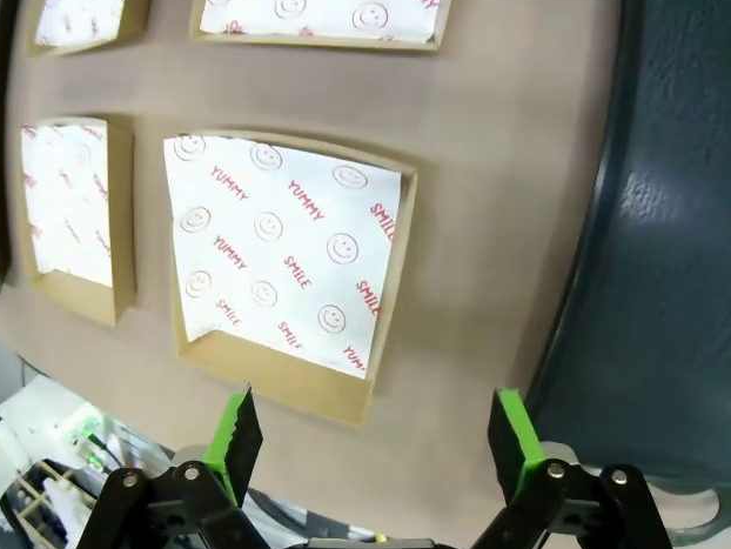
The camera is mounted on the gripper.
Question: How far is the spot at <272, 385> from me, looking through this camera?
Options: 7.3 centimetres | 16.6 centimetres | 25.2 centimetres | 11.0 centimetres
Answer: 25.2 centimetres

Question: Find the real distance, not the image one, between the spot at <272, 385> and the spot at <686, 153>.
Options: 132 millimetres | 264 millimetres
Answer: 264 millimetres

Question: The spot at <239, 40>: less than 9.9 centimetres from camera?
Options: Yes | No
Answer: No

